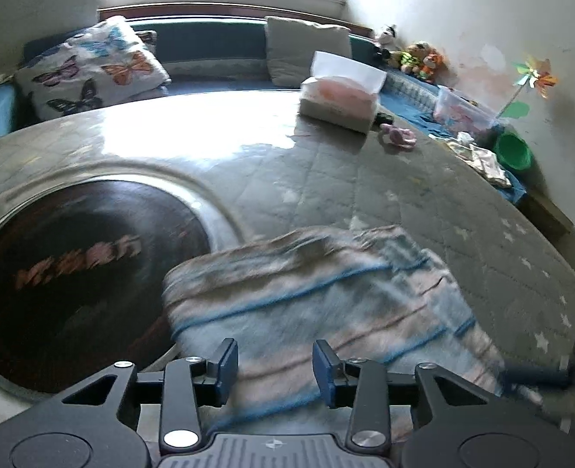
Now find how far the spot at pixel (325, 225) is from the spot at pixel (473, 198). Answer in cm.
28.3 centimetres.

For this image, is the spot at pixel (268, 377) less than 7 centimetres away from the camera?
No.

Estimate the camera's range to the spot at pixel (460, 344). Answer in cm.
20.1 centimetres.

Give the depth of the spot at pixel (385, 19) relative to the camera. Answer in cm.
209.1 centimetres.

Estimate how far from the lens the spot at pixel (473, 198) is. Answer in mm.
429 millimetres.

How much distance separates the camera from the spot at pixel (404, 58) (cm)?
196.7 centimetres.

